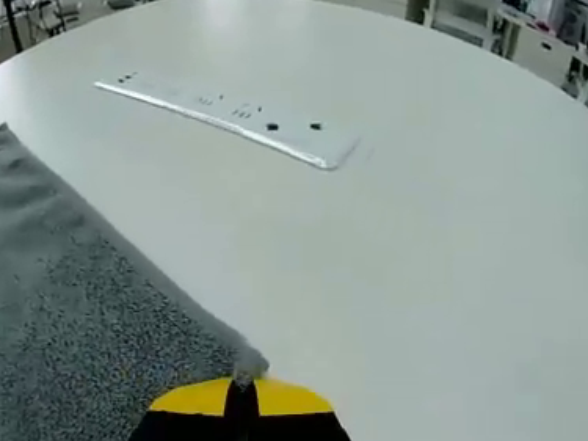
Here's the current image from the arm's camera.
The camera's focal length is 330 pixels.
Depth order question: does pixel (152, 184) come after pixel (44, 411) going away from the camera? yes
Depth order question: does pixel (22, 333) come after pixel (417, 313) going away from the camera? no
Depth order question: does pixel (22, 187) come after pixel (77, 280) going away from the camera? yes
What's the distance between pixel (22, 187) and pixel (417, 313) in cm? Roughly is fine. 26 cm or so.
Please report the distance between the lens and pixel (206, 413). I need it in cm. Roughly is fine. Approximately 8 cm.
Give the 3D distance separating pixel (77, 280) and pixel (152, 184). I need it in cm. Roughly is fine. ~9 cm
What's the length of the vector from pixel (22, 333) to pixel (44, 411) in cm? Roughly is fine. The distance is about 4 cm.
